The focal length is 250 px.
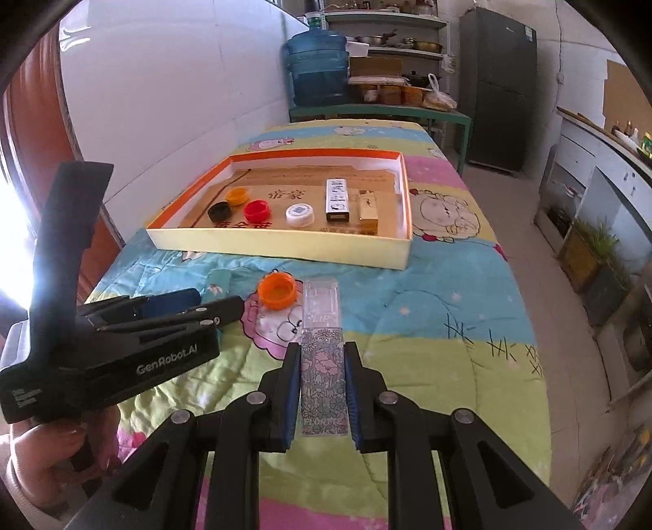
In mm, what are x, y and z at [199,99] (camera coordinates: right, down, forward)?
(-274, -411, 388)

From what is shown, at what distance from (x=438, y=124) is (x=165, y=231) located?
2284 millimetres

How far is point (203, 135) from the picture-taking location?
1.436 feet

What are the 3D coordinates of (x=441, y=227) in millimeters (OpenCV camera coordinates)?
(132, -64, 254)

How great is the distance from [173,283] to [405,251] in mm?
227

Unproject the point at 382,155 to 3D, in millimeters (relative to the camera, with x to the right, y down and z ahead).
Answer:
(91, -201, 345)

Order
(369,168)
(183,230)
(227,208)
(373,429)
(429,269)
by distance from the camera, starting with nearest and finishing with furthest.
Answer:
1. (373,429)
2. (429,269)
3. (183,230)
4. (227,208)
5. (369,168)

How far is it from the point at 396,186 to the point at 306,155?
6.39 inches

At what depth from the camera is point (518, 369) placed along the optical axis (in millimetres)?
138

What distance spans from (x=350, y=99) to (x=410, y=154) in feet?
2.54

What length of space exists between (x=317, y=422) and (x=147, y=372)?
3.00 inches

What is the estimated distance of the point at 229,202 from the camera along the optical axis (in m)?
0.30

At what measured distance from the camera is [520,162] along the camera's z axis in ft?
4.88

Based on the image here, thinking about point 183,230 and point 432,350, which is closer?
point 432,350

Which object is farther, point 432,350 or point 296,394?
point 432,350

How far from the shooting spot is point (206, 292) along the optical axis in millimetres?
200

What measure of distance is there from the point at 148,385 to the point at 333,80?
122.5 centimetres

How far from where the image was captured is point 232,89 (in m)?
0.49

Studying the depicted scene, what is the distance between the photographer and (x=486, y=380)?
139mm

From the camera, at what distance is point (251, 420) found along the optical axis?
6.8 cm

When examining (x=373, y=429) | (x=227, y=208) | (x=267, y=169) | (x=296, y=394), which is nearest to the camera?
(x=373, y=429)

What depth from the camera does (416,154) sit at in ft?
1.38
